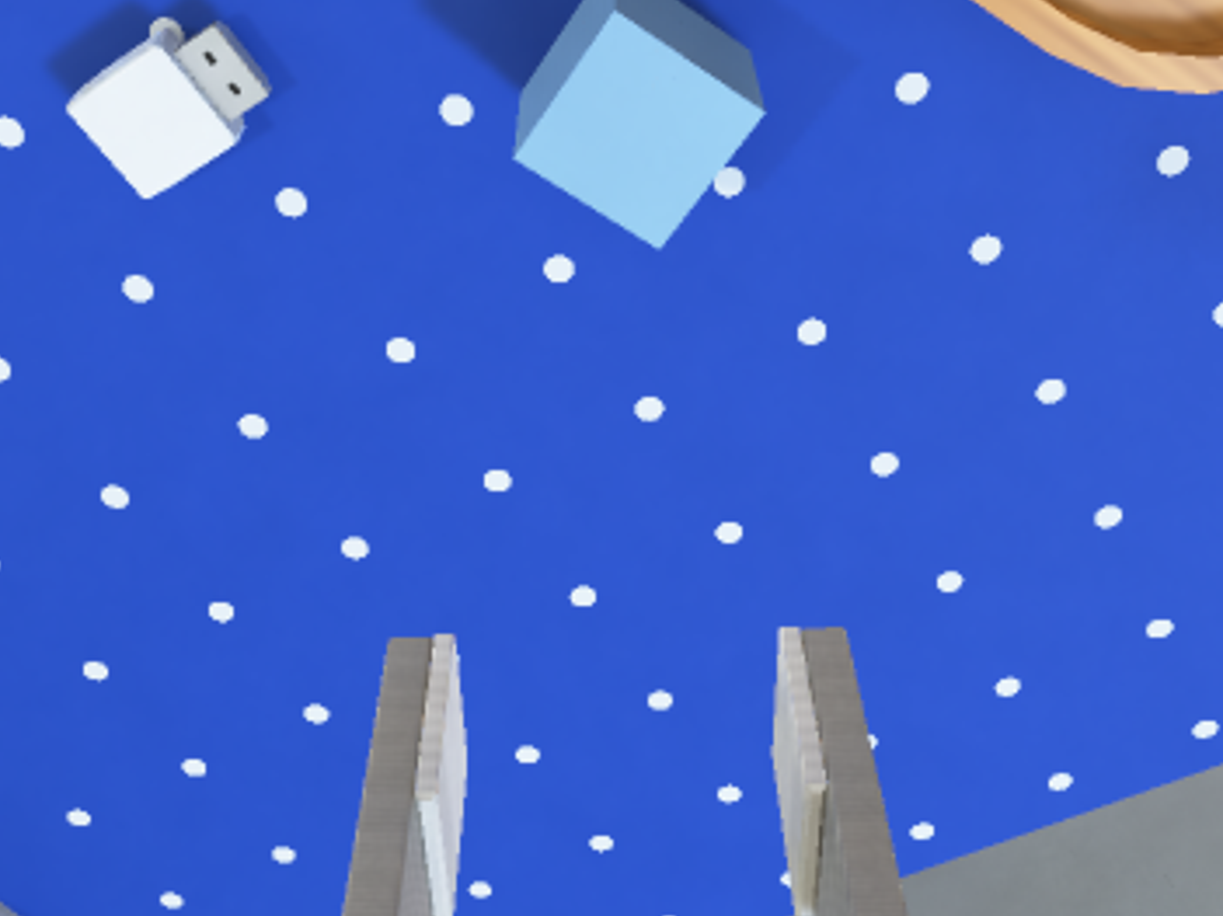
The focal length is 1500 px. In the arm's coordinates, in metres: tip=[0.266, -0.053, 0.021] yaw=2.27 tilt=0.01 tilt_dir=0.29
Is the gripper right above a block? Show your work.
Block: pixel (635, 106)
Where the gripper would land: (609, 171)
Error right in the picture ≈ 0.005 m
Error up in the picture ≈ 0.010 m
Picture right, in the arm's axes = (cos(yaw), sin(yaw)) = (cos(2.27), sin(2.27)) = (-0.644, 0.765)
Picture up, in the arm's axes = (-sin(yaw), cos(yaw)) = (-0.765, -0.644)
Move = error right * picture right + error up * picture up = 0.005 * (-0.644, 0.765) + 0.010 * (-0.765, -0.644) = (-0.011, -0.003) m
New position = tip + move = (0.266, -0.053) + (-0.011, -0.003) = (0.255, -0.056) m
Distance to move = sqrt((-0.011)^2 + (-0.003)^2) = 0.011 m
Lined up (within 0.02 m)? 0.011 < 0.02, so yes
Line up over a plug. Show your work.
Plug: pixel (172, 106)
Where the gripper would land: (609, 171)
Error right in the picture ≈ -0.072 m
Error up in the picture ≈ 0.004 m
Picture right, in the arm's axes = (cos(yaw), sin(yaw)) = (cos(2.27), sin(2.27)) = (-0.644, 0.765)
Picture up, in the arm's axes = (-sin(yaw), cos(yaw)) = (-0.765, -0.644)
Move = error right * picture right + error up * picture up = -0.072 * (-0.644, 0.765) + 0.004 * (-0.765, -0.644) = (0.043, -0.058) m
New position = tip + move = (0.266, -0.053) + (0.043, -0.058) = (0.309, -0.111) m
Distance to move = sqrt(0.043^2 + (-0.058)^2) = 0.072 m
Lined up before moving (within 0.02 m)? 0.072 >= 0.02, so no
